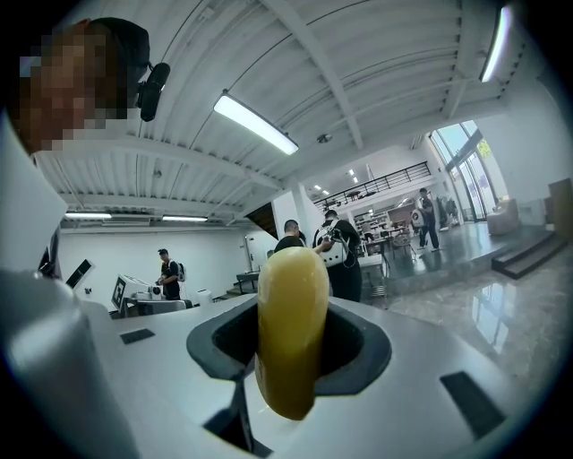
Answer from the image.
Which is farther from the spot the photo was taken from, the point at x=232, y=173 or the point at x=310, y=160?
the point at x=310, y=160
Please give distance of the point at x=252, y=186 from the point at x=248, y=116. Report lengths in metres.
2.13 meters
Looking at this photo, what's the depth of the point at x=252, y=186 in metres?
3.14 meters
